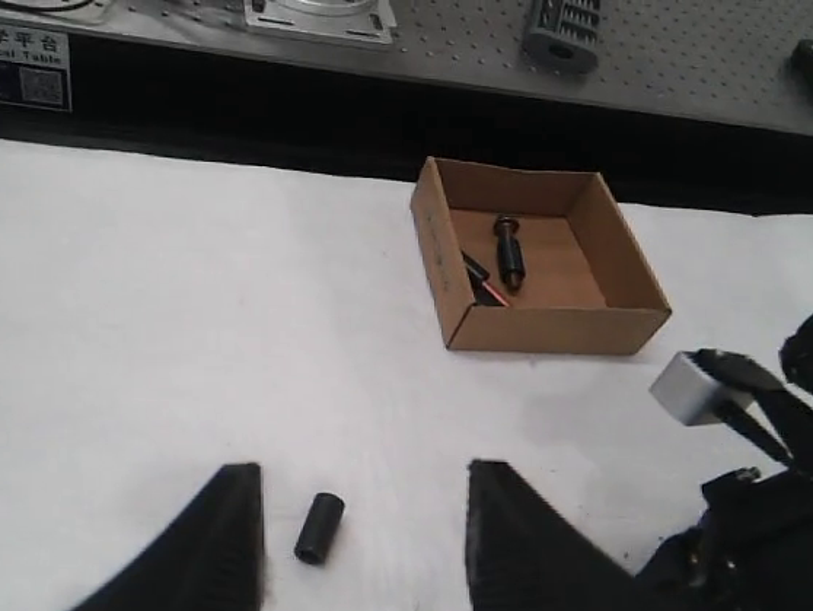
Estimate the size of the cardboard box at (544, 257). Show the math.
Real size ≈ 16.2 cm
Opposite edges: (421, 253), (645, 261)
Size in the image = √((645 − 421)² + (261 − 253)²) = 224 px
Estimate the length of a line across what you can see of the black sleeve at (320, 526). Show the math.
Real size ≈ 3.7 cm
Opposite edges: (306, 563), (333, 495)
Size in the image = √((333 − 306)² + (563 − 495)²) = 73 px
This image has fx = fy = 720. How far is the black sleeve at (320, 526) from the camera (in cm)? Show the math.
Depth = focal length × real size ÷ size in the image = 720 × 3.7 ÷ 73 = 36.5 cm
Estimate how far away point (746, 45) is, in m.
0.801
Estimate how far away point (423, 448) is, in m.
0.439
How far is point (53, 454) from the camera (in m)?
0.384
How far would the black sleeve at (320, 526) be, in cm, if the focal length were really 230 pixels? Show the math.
Depth = focal length × real size ÷ size in the image = 230 × 3.7 ÷ 73 = 11.7 cm
